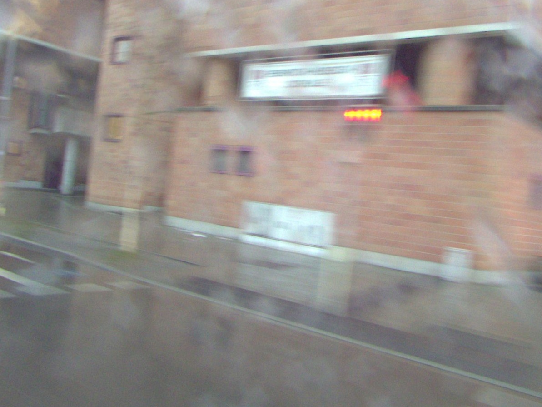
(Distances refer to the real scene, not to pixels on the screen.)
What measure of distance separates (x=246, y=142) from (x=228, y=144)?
845mm

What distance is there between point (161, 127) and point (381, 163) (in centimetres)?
1109

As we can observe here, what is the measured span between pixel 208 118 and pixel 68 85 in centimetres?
1886

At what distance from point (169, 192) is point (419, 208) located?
1008cm

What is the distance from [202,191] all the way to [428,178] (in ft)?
28.1

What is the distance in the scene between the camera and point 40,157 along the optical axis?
31.0m

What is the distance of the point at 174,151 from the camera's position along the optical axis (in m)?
18.2

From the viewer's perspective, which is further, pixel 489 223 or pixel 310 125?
pixel 310 125

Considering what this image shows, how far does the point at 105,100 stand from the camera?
21071 millimetres

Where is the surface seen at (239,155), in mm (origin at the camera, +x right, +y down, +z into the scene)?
(-1093, -1653, 16277)

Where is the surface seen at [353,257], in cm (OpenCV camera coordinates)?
(245, 153, 1308)

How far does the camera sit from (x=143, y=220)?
19.0 m

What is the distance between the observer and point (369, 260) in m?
12.9

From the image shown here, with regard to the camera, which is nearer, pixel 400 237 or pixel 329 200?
pixel 400 237

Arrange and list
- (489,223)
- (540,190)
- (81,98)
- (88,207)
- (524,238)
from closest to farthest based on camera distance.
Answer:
(489,223) → (524,238) → (540,190) → (88,207) → (81,98)

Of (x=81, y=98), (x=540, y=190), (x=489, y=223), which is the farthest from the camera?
(x=81, y=98)

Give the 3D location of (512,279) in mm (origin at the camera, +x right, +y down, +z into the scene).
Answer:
(6753, 2037, 11919)

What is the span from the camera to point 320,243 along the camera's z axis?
44.2ft

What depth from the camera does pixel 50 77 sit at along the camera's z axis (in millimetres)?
31191

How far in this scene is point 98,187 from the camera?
2101cm

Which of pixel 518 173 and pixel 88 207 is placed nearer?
pixel 518 173

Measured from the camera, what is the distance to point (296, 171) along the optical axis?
14701 mm

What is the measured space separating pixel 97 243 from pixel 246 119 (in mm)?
6468
